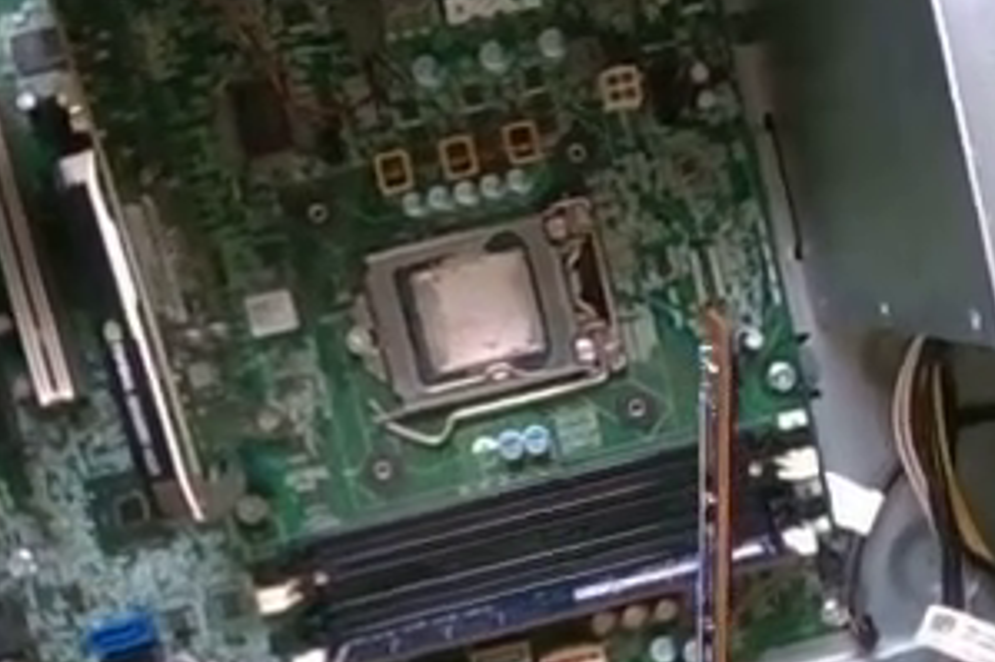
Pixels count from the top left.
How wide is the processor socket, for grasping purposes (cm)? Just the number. 6.7
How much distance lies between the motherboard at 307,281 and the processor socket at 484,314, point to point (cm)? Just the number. 5.1
